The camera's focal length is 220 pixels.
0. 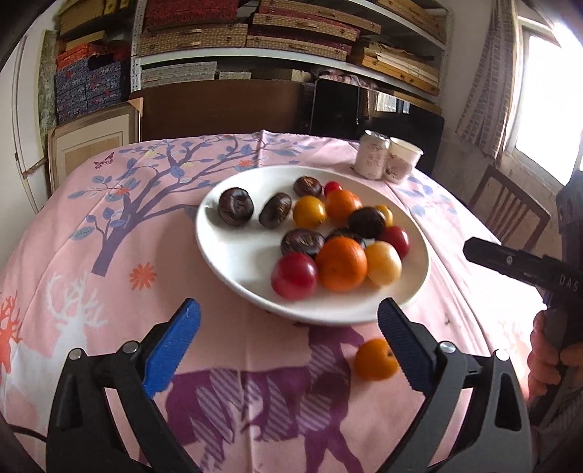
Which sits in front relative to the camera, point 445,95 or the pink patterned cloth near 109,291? the pink patterned cloth near 109,291
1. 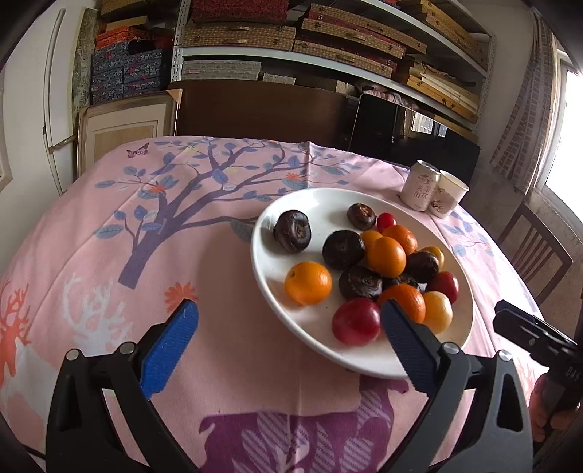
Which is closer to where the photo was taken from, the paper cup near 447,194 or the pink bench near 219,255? the pink bench
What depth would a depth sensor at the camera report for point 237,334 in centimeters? 16.1 centimetres
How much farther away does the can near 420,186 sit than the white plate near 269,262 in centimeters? 15.7 centimetres
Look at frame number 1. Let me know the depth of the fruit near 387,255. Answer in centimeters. 18.3 centimetres
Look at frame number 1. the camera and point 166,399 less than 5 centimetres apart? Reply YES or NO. NO
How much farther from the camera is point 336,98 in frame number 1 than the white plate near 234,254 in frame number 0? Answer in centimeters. 71.7 centimetres
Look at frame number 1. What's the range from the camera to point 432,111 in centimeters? 101.8 centimetres
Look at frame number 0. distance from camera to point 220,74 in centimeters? 85.7 centimetres
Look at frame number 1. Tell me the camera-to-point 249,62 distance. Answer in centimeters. 82.5 centimetres
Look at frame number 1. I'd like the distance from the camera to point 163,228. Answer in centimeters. 23.2 centimetres
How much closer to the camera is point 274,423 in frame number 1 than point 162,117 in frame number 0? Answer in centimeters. 73.4 centimetres
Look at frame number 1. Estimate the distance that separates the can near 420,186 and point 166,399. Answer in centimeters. 46.5 centimetres
